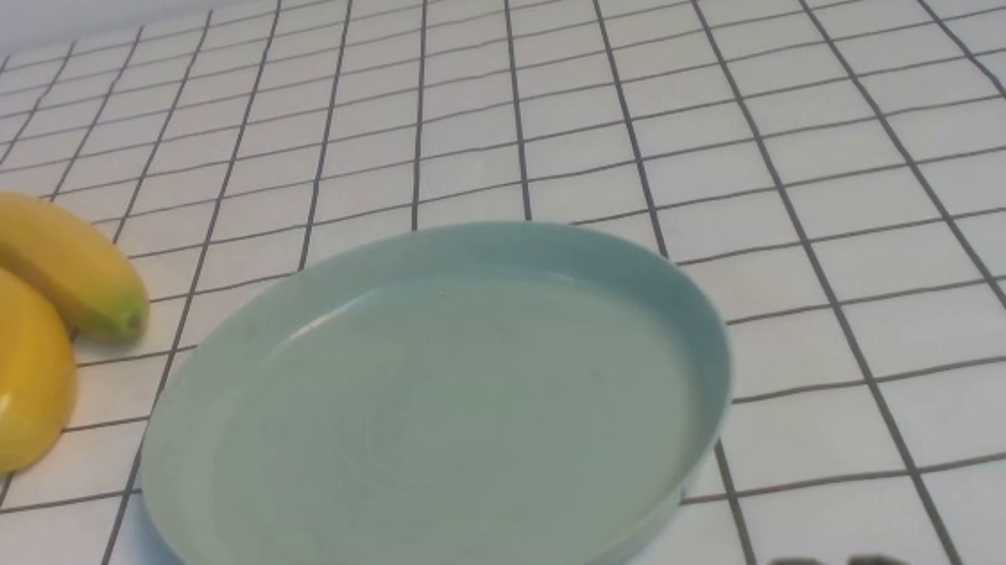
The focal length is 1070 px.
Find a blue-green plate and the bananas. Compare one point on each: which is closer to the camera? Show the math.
Blue-green plate: at (434, 421), depth ≈ 34.5 cm
Bananas: at (6, 331), depth ≈ 38.5 cm
Depths: 34.5 < 38.5
Closer: blue-green plate
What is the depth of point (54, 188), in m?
0.547
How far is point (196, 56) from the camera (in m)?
0.653
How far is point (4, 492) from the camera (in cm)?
36.8
